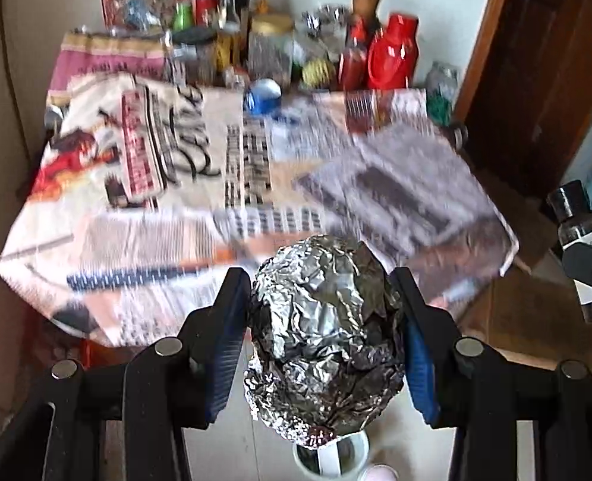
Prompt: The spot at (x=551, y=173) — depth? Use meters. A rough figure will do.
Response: Approx. 1.59 meters

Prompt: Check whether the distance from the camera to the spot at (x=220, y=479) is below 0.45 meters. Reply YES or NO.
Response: NO

